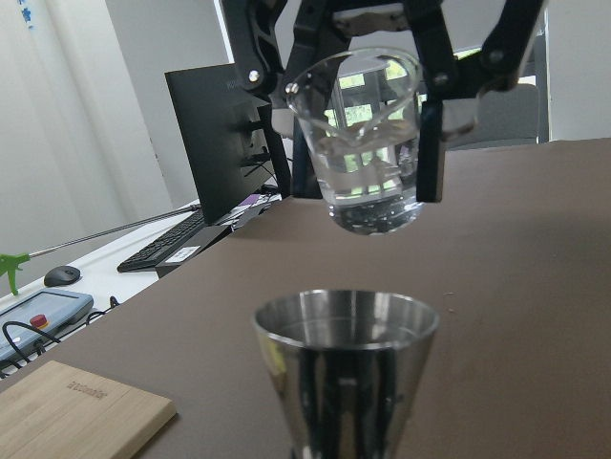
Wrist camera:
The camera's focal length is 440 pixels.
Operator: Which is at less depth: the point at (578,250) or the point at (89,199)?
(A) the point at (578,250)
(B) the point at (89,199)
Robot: A
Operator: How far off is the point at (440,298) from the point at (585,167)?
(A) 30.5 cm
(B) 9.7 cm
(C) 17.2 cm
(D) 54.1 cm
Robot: D
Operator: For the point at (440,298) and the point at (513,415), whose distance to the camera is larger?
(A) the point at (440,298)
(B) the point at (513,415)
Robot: A
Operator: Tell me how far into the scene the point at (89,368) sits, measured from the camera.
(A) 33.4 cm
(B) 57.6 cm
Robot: B
